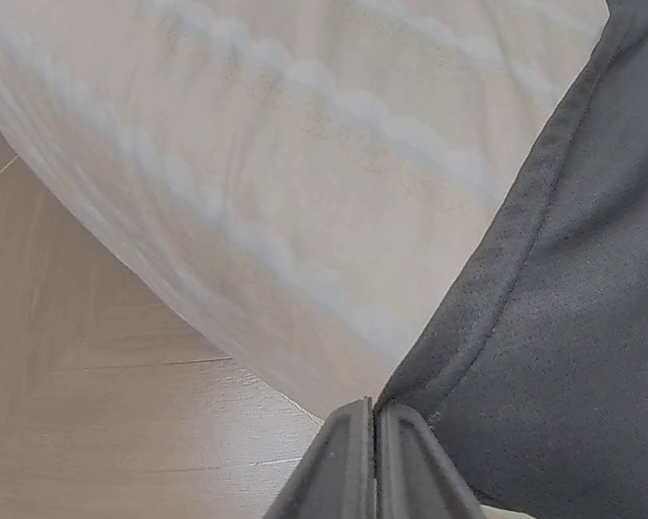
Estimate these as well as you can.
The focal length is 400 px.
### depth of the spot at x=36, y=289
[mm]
The spot at x=36, y=289 sits about 572 millimeters away.

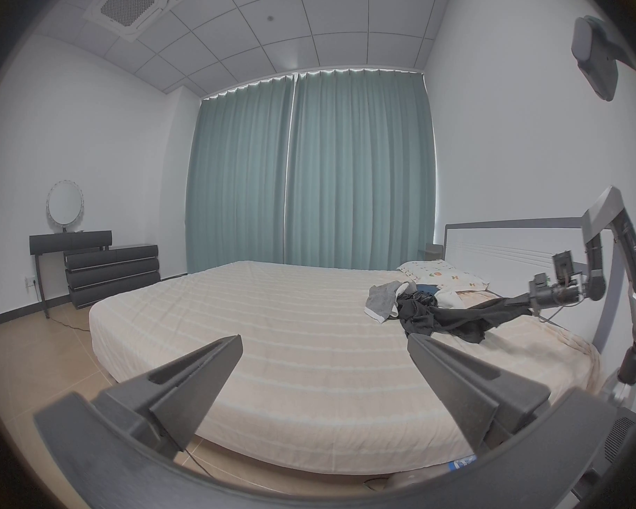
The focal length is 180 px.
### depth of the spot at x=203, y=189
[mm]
The spot at x=203, y=189 sits about 2241 millimeters away.

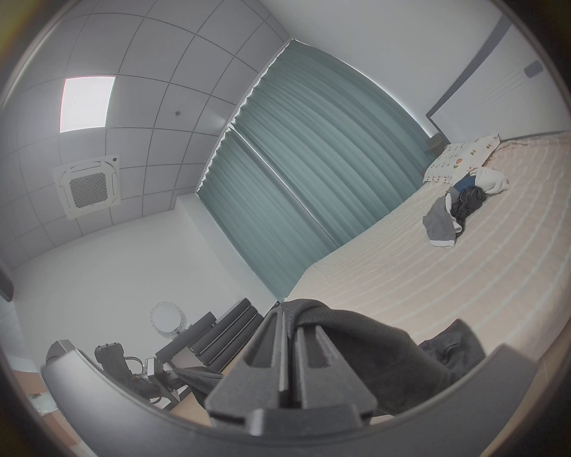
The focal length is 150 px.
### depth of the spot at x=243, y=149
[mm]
The spot at x=243, y=149 sits about 2229 millimeters away.

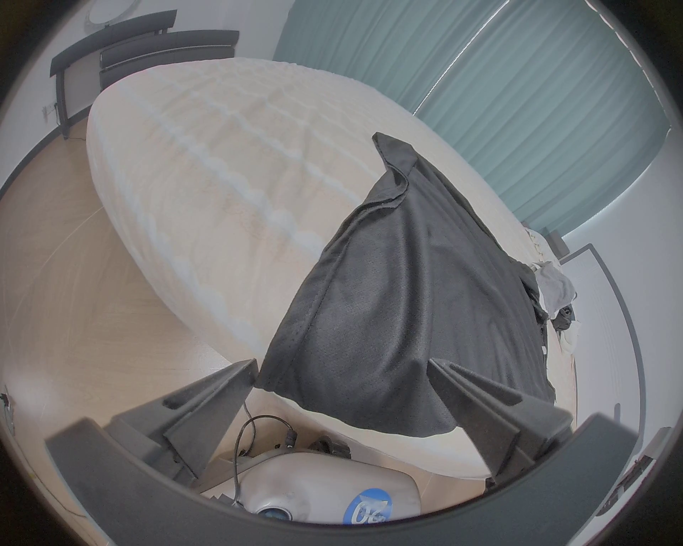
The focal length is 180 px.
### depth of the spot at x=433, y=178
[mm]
The spot at x=433, y=178 sits about 282 millimeters away.

